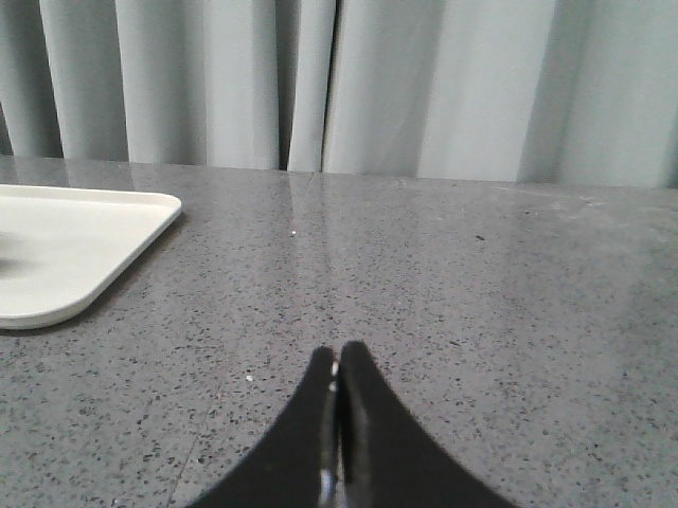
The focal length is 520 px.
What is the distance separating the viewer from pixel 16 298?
0.325 meters

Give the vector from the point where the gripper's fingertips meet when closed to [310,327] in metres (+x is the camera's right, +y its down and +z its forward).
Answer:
(-0.019, 0.018, 0.189)

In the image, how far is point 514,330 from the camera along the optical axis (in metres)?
0.309

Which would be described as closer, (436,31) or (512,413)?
(512,413)

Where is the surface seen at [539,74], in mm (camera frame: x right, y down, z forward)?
(214, -182, 566)

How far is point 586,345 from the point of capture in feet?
0.972

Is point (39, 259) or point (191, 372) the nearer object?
point (191, 372)

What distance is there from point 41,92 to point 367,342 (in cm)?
58.1

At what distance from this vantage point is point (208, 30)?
583 millimetres

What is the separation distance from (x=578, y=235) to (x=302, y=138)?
1.056ft

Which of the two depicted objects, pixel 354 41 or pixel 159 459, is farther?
pixel 354 41

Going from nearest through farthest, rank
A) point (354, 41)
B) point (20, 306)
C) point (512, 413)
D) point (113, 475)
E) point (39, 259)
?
1. point (113, 475)
2. point (512, 413)
3. point (20, 306)
4. point (39, 259)
5. point (354, 41)

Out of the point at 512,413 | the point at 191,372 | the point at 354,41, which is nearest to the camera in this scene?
the point at 512,413

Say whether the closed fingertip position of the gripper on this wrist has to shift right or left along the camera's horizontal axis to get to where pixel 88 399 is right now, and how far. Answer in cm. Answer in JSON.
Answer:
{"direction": "left", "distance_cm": 11.9}

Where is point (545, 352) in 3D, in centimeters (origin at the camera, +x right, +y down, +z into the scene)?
(11.2, 6.1, 28.8)

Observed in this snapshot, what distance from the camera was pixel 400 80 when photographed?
596mm

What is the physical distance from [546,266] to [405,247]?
108 mm

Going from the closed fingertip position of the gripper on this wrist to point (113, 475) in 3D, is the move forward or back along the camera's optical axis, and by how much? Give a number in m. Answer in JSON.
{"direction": "forward", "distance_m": 0.087}

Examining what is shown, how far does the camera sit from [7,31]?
1.991 feet

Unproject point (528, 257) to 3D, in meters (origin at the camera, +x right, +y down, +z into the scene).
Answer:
(0.146, 0.012, 0.409)

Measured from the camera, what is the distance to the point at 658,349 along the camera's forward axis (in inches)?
11.61

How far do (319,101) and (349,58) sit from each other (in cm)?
5.7

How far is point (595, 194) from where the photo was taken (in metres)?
0.577

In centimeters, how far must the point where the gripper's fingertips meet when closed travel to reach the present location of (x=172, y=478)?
12.4

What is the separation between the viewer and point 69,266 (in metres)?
0.368

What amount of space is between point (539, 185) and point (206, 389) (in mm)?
476

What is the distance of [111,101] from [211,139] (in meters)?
0.136
